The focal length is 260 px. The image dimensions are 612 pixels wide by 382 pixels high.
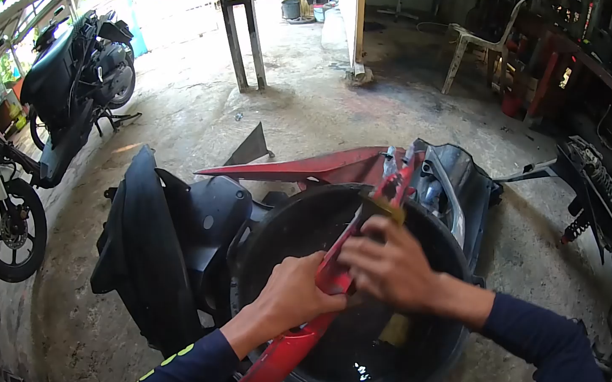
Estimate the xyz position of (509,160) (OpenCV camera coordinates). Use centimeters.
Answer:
(100.9, -17.7, 100.0)

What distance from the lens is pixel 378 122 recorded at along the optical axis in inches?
46.88

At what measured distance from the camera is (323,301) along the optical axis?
298mm

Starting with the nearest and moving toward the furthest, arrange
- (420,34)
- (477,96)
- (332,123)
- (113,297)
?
(113,297) → (332,123) → (477,96) → (420,34)

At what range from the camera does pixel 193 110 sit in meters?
1.381

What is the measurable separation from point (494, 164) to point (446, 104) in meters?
0.513

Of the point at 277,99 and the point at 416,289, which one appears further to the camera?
the point at 277,99

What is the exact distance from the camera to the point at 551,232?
729 millimetres

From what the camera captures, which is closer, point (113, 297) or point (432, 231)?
point (432, 231)

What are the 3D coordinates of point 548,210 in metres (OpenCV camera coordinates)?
(1.106, 0.058, 0.796)

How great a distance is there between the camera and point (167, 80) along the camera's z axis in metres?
1.858

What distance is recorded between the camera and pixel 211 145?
3.697ft

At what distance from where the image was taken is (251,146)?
0.868 metres

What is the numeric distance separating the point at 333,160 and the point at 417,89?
1145 mm

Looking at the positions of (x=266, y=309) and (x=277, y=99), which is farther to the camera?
(x=277, y=99)

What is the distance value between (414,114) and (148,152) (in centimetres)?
121.2

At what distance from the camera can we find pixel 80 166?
1206 millimetres

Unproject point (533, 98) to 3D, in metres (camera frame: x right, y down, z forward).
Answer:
(1.403, -0.627, 1.078)

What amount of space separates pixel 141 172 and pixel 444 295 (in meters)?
0.557

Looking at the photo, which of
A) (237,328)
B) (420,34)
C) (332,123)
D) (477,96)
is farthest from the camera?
(420,34)

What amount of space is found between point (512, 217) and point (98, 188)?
76.07 inches

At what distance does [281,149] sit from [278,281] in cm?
81.6

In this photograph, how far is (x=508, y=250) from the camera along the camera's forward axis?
2.325 feet
